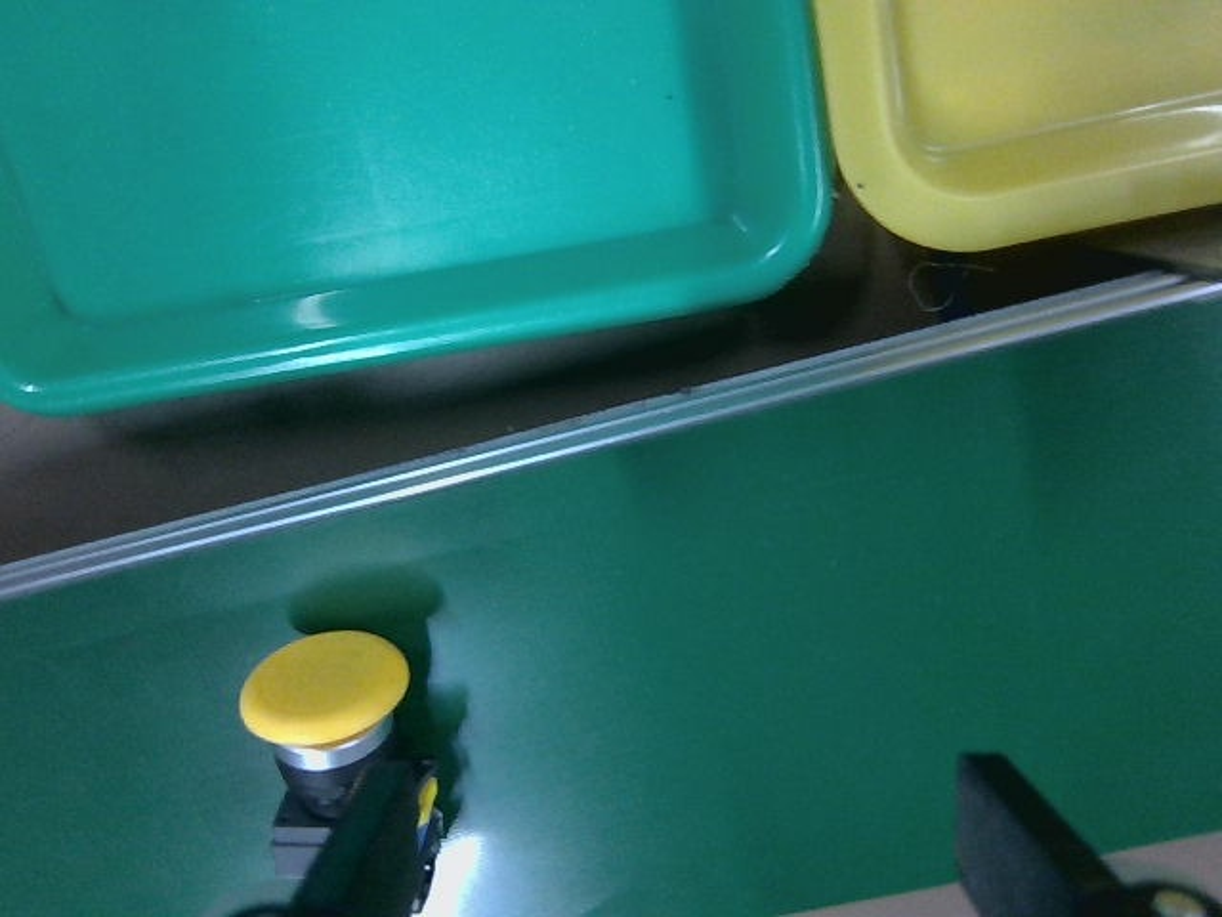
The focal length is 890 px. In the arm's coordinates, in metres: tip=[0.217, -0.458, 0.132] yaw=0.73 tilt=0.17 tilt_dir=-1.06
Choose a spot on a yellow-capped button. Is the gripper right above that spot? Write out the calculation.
Yellow-capped button: pixel (325, 688)
Spot straight below the gripper: (671, 618)
Gap right in the image ≈ -0.083 m
Gap up in the image ≈ -0.009 m
Image right, in the arm's axes = (cos(yaw), sin(yaw)) = (cos(0.73), sin(0.73)) = (0.745, 0.667)
Image up, in the arm's axes = (-sin(yaw), cos(yaw)) = (-0.667, 0.745)
Move = gap right × image right + gap up × image up = -0.083 × (0.745, 0.667) + (-0.009) × (-0.667, 0.745) = (-0.056, -0.062) m
Target = tip + move = (0.217, -0.458) + (-0.056, -0.062) = (0.161, -0.520) m
Length of the move = √((-0.056)² + (-0.062)²) = 0.084 m
Lined up (within 0.02 m)? 0.084 ≥ 0.02, so no
